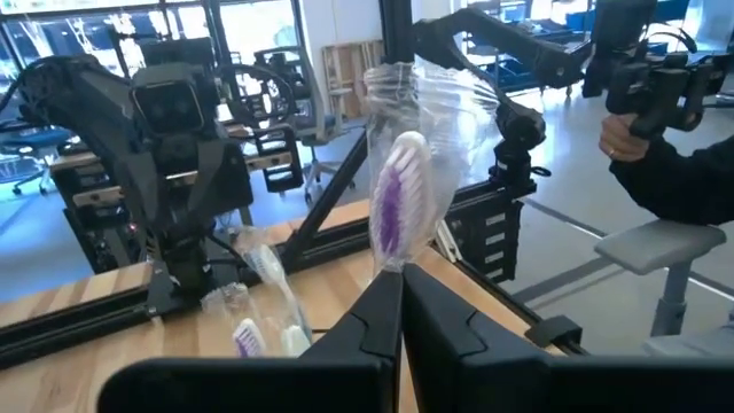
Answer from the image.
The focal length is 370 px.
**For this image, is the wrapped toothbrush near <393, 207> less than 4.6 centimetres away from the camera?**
no

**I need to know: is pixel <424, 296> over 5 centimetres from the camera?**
yes

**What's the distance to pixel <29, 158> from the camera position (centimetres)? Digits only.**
345.2

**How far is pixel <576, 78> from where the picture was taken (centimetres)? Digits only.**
60.8

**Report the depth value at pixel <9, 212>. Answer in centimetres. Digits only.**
337.5

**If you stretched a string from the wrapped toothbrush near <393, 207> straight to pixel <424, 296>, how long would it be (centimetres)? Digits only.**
2.8

